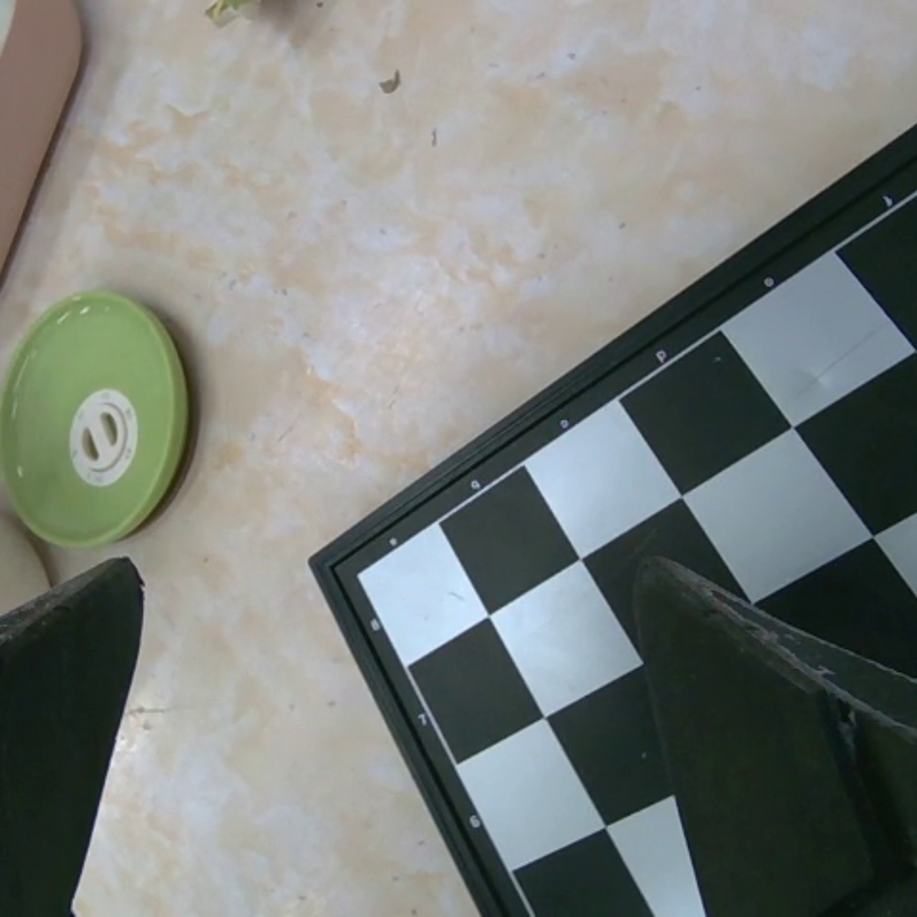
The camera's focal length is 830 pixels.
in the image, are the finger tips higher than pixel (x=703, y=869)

Yes.

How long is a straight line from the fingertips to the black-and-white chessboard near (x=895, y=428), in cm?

I estimate 15.2 cm.

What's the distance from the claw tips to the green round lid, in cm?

Approximately 26.5 cm.

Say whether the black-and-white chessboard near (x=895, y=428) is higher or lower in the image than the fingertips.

In the image, the black-and-white chessboard near (x=895, y=428) appears higher than the fingertips.

